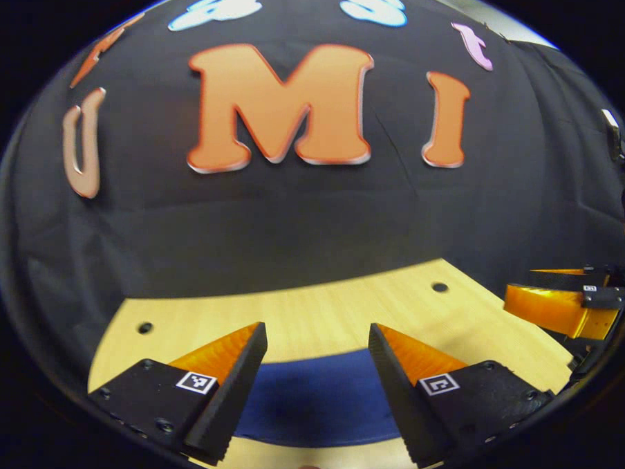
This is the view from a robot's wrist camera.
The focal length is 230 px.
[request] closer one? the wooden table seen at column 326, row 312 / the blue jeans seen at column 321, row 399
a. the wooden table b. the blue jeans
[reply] b.
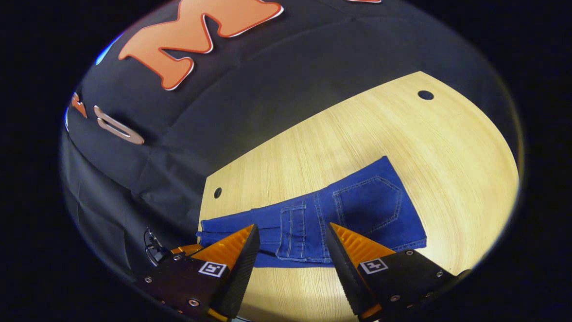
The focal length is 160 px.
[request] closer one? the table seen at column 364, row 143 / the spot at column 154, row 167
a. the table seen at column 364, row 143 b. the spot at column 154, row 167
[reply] a.
